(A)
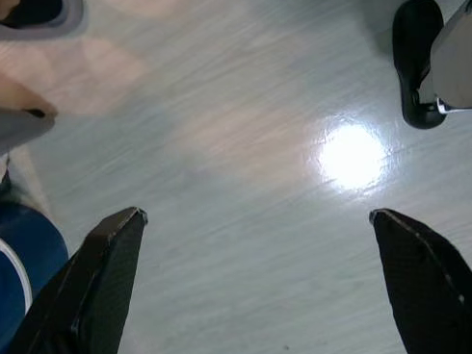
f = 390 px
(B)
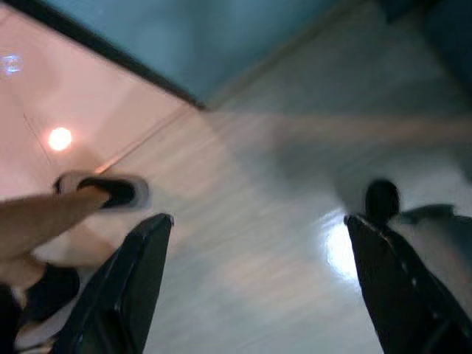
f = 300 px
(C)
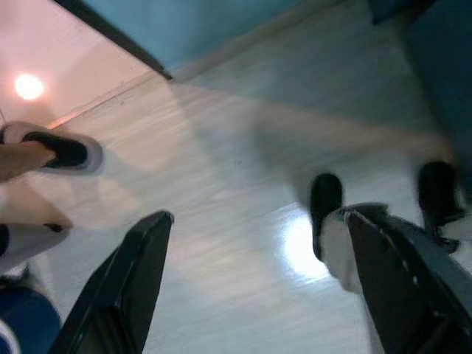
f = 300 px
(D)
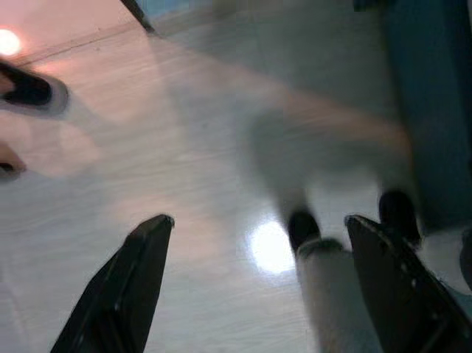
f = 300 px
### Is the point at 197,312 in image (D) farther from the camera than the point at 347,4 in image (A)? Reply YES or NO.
YES

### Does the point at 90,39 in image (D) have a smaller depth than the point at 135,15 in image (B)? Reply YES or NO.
NO

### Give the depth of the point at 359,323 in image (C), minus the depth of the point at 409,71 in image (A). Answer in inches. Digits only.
3.8

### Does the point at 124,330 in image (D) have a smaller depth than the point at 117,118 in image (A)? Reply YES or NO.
YES

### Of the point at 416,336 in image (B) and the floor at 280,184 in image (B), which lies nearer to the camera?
point at 416,336 in image (B)

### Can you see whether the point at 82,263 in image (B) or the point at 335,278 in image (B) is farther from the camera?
point at 82,263 in image (B)

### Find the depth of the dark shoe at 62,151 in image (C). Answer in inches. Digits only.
25.7

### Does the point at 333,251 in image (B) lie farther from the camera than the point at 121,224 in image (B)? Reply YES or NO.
NO

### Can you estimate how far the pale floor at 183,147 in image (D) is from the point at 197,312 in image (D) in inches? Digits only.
14.8

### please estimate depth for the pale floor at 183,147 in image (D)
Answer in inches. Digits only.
26.5

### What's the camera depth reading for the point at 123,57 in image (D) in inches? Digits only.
26.6

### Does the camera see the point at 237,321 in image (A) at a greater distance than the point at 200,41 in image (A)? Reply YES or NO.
YES

